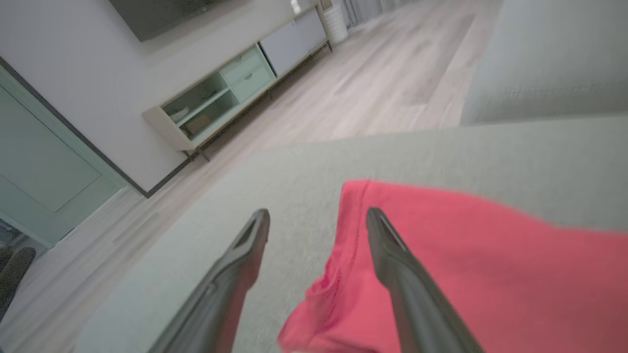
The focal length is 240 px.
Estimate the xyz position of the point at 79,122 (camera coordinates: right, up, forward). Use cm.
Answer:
(-155.3, 49.0, 153.9)

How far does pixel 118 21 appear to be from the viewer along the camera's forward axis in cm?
160.8

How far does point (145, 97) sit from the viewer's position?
1.789 m

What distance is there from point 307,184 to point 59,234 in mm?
2933

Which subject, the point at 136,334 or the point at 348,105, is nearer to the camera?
the point at 136,334

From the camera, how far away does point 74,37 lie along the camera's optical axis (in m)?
1.455

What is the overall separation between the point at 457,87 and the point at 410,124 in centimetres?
29.0

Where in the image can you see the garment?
(471, 260)

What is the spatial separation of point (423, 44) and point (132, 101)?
209.5cm

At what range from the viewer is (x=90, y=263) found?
5.059 ft

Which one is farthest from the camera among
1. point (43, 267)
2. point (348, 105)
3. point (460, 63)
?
point (43, 267)

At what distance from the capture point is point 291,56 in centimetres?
227.9

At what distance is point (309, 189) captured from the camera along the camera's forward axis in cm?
30.3

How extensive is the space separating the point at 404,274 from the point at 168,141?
2.208 meters

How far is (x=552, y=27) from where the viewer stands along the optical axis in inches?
14.15

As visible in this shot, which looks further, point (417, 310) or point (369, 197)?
point (369, 197)

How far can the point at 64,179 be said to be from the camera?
2.058m

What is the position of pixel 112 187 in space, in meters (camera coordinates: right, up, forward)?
(-1.985, 0.085, 2.330)
